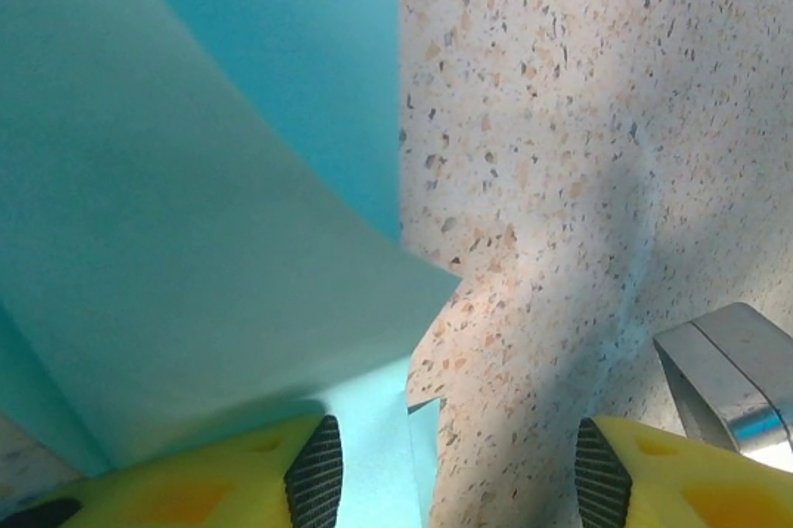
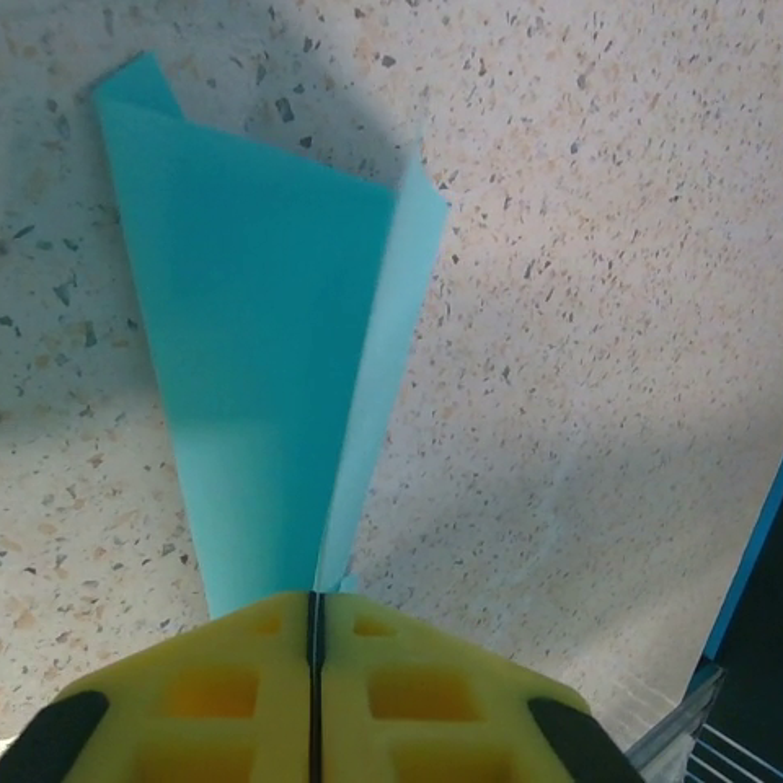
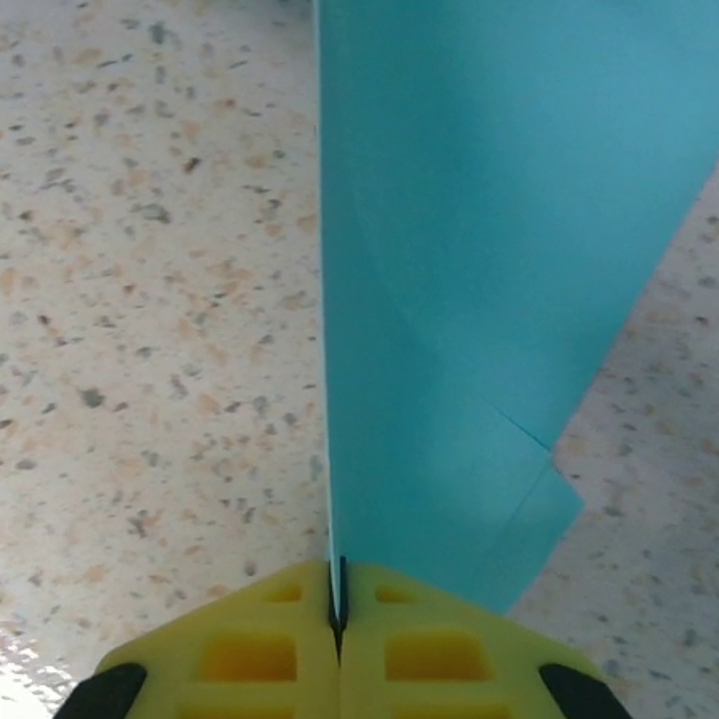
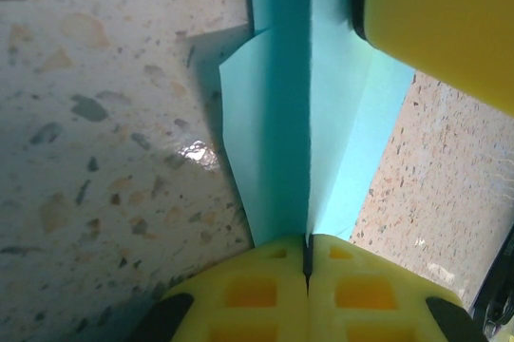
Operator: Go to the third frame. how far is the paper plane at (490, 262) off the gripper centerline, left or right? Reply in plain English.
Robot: 0.030 m to the right to line up with the paper plane at (490, 262).
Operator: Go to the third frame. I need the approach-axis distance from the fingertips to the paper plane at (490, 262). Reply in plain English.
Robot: About 0.052 m.
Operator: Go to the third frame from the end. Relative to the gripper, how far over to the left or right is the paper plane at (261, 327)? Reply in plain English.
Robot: My estimate is 0.012 m to the left.
